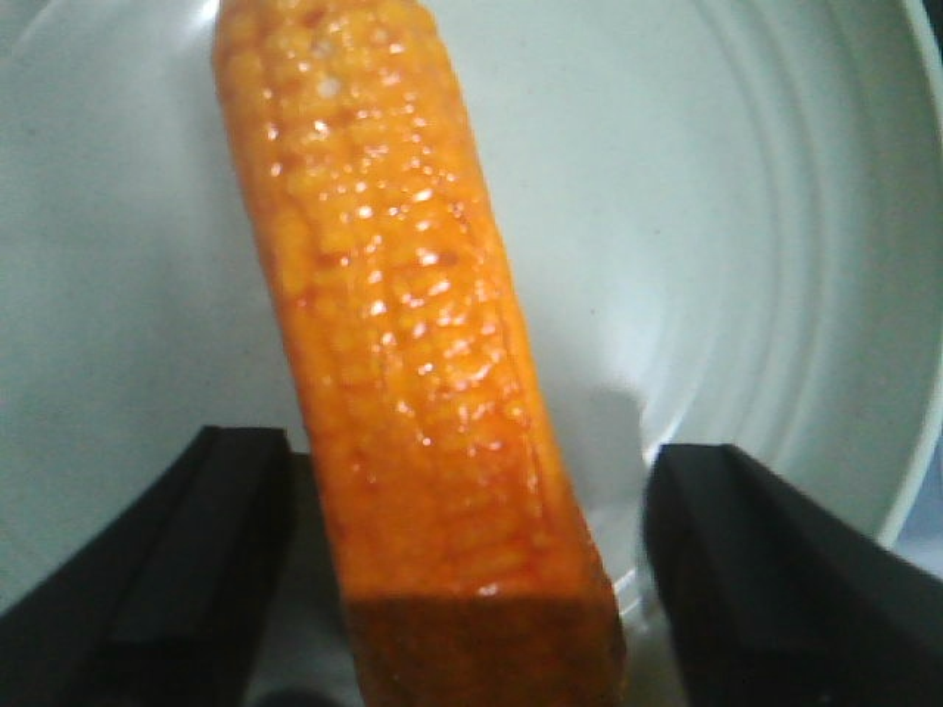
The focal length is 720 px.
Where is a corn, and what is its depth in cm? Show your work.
Location: (476, 589)
Endpoints: (295, 382), (523, 327)
Apparent size = sqrt((523 - 295)^2 + (382 - 327)^2) = 235 px
True size ≈ 3.2 cm
Depth = focal length * true size / apparent size = 720 * 3.2 / 235 = 9.8 cm
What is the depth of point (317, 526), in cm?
12.3
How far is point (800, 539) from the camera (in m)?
0.09
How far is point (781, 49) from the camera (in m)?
0.14
